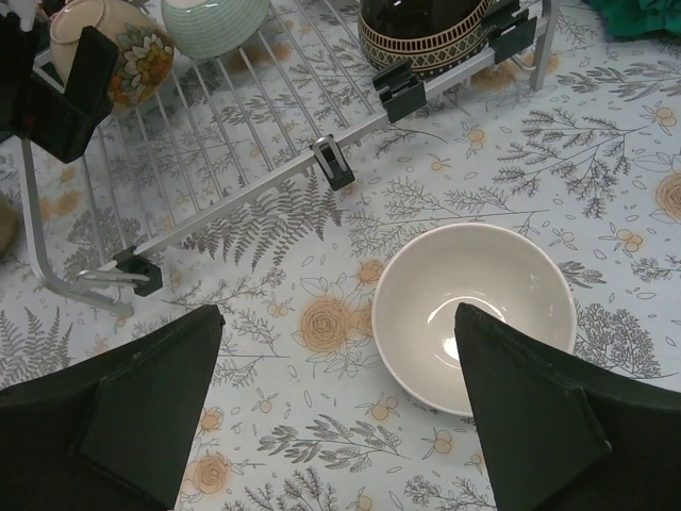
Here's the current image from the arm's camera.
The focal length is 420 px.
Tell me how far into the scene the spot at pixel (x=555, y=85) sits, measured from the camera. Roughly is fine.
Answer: 14 inches
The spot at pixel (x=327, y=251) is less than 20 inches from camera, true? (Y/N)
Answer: Y
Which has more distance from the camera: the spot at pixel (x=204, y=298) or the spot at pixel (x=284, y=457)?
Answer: the spot at pixel (x=204, y=298)
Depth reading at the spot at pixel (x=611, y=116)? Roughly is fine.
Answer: 13 inches
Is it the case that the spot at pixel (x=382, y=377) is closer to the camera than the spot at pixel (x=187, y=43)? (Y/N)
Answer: Y
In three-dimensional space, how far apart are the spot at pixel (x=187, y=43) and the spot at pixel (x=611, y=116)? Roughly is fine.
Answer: 15 inches
